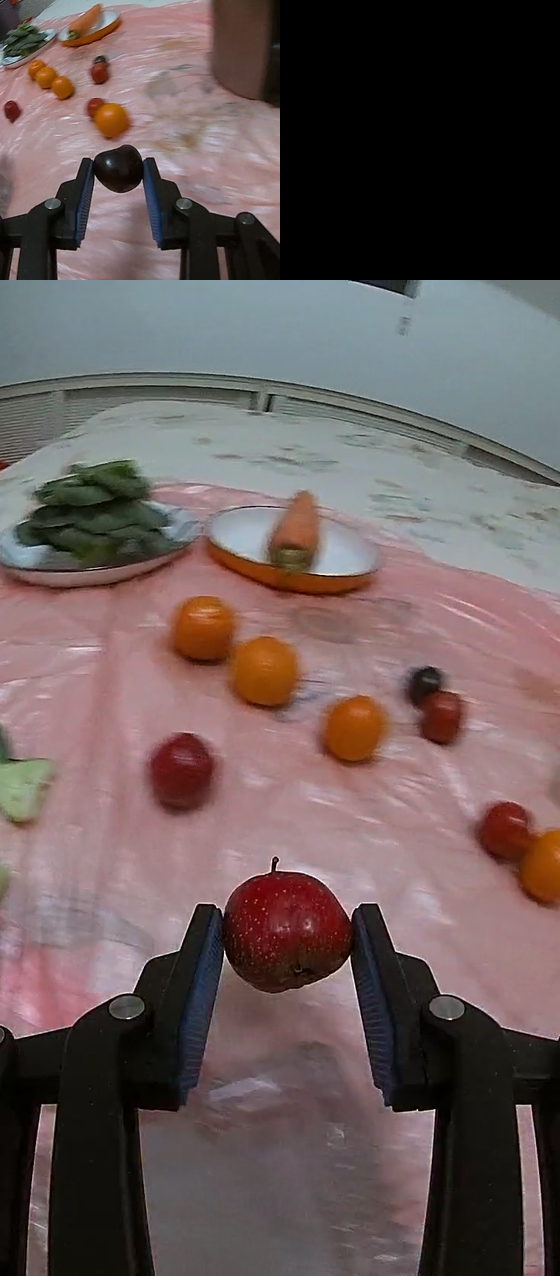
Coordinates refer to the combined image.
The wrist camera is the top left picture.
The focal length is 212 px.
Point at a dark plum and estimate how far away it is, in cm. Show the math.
Location: (119, 168)
Endpoints: (97, 177), (142, 162)
Size in the image = √((142 − 97)² + (177 − 162)²) = 47 px
Actual size ≈ 2.7 cm
Depth = focal length × actual size / size in the image = 212 × 2.7 / 47 = 12.2 cm
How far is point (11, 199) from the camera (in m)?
0.222
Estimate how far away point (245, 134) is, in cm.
19.3
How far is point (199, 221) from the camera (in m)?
0.066
